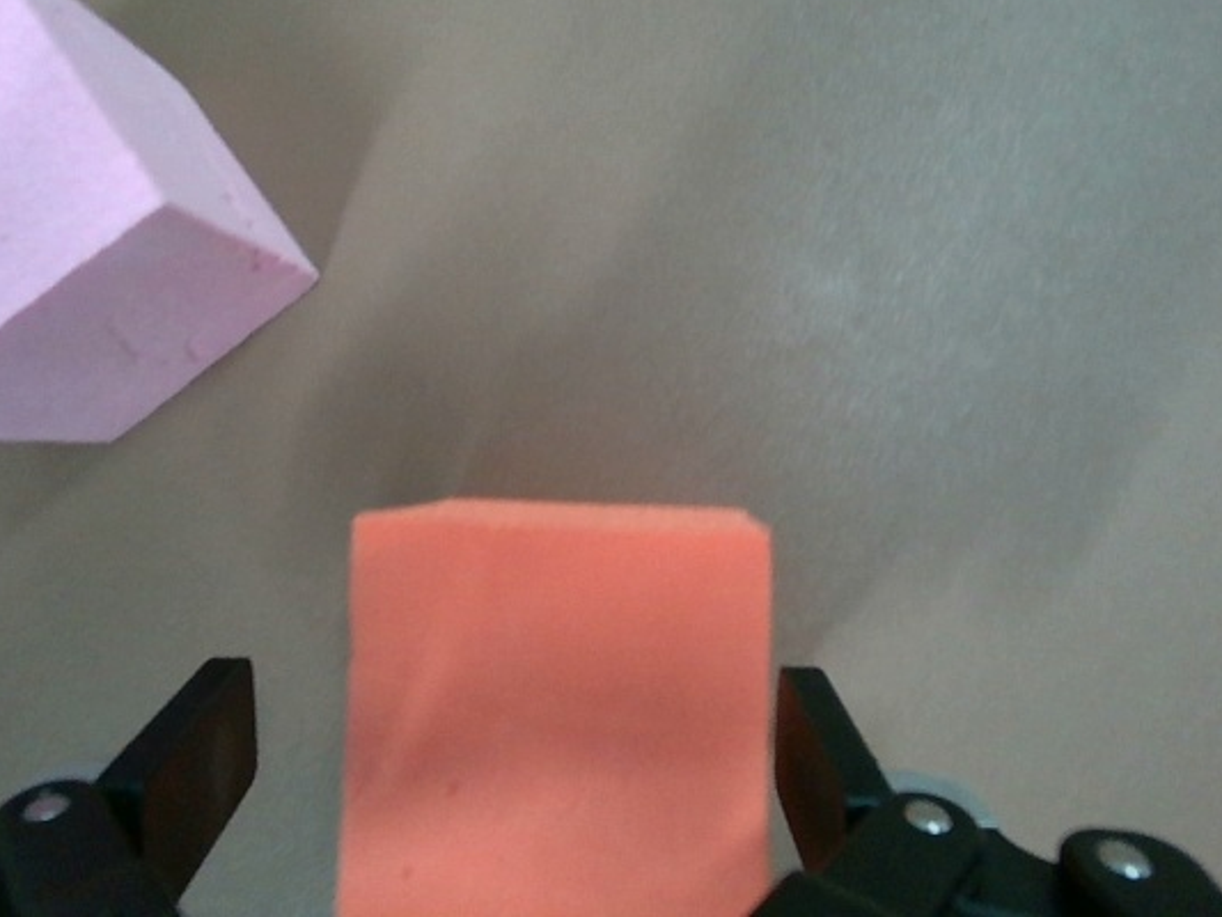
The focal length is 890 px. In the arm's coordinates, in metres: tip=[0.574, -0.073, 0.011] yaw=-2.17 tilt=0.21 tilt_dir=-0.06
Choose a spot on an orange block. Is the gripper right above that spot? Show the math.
Orange block: pixel (558, 688)
Spot straight below the gripper: (517, 712)
Error right in the picture ≈ 0.013 m
Error up in the picture ≈ 0.013 m
Picture right, in the arm's axes = (cos(yaw), sin(yaw)) = (cos(-2.17), sin(-2.17)) = (-0.564, -0.826)
Picture up, in the arm's axes = (-sin(yaw), cos(yaw)) = (0.826, -0.564)
Move = error right × picture right + error up × picture up = 0.013 × (-0.564, -0.826) + 0.013 × (0.826, -0.564) = (0.003, -0.018) m
New position = tip + move = (0.574, -0.073) + (0.003, -0.018) = (0.577, -0.091) m
Length of the move = √(0.003² + (-0.018)²) = 0.018 m
Lined up (within 0.02 m)? 0.018 < 0.02, so yes
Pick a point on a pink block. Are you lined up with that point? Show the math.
Pink block: pixel (58, 246)
Spot straight below the gripper: (517, 712)
Error right in the picture ≈ -0.062 m
Error up in the picture ≈ 0.080 m
Picture right, in the arm's axes = (cos(yaw), sin(yaw)) = (cos(-2.17), sin(-2.17)) = (-0.564, -0.826)
Picture up, in the arm's axes = (-sin(yaw), cos(yaw)) = (0.826, -0.564)
Move = error right × picture right + error up × picture up = -0.062 × (-0.564, -0.826) + 0.080 × (0.826, -0.564) = (0.101, 0.006) m
New position = tip + move = (0.574, -0.073) + (0.101, 0.006) = (0.675, -0.067) m
Length of the move = √(0.101² + 0.006²) = 0.101 m
Lined up (within 0.02 m)? 0.101 ≥ 0.02, so no
